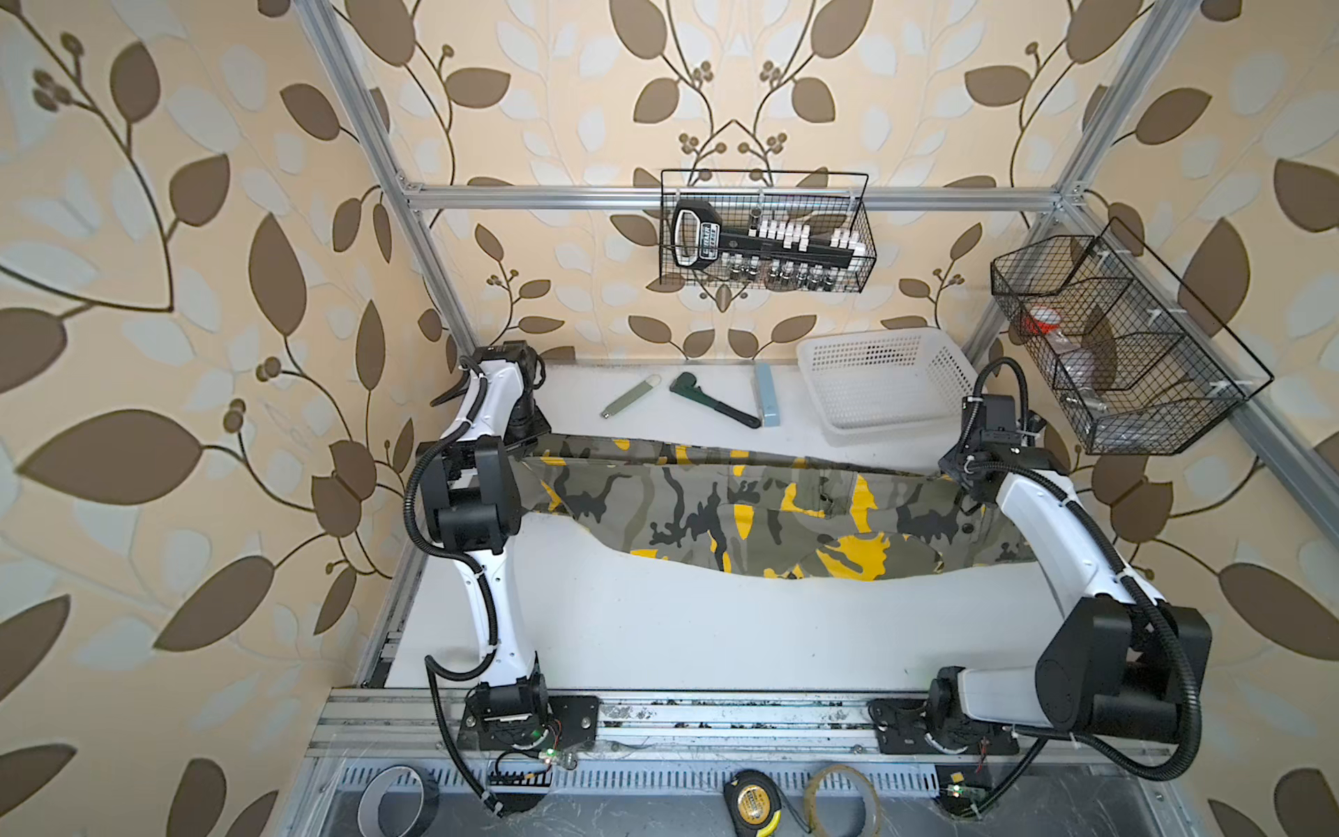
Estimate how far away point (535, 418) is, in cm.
91.6
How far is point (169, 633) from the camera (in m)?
0.544
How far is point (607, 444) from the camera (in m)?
1.091
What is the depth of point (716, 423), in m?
1.124
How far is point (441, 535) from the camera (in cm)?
58.8
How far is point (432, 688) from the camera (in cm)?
76.3
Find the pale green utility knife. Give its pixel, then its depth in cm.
(629, 397), 116.4 cm
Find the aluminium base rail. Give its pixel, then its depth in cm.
(344, 727), 76.5 cm
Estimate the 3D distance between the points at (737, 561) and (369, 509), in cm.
64.0
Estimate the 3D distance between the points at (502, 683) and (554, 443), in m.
0.521
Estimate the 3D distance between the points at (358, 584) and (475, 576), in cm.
39.9
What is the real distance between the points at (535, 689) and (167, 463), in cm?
49.6
